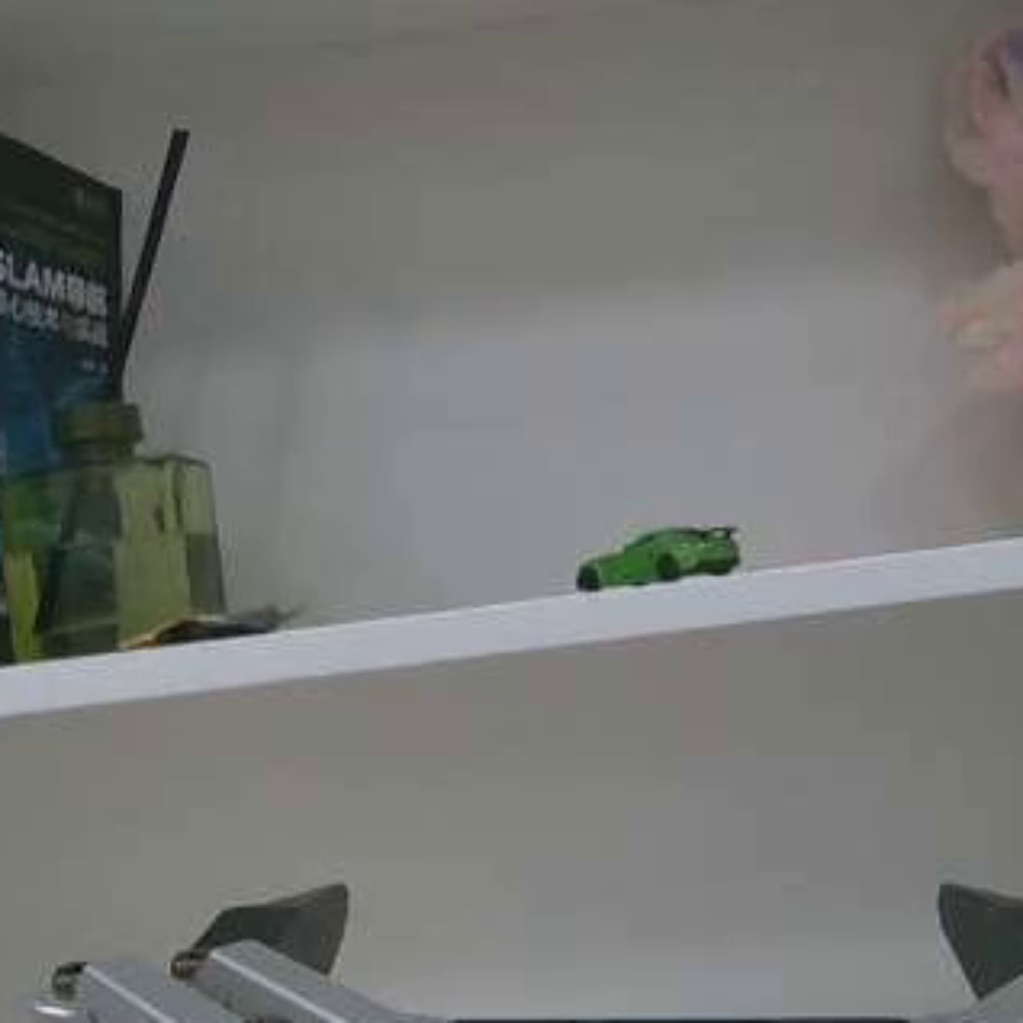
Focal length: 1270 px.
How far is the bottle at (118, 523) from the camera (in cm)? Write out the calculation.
Real span ≈ 9.5 cm
Edges: (5, 538), (212, 511)
Span in pixels = √((212 − 5)² + (538 − 511)²) = 209 px
Distance = focal length × real span ÷ span in pixels = 1270 × 9.5 ÷ 209 = 57.7 cm
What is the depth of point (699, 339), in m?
0.70
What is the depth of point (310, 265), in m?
0.71
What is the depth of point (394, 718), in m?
0.71
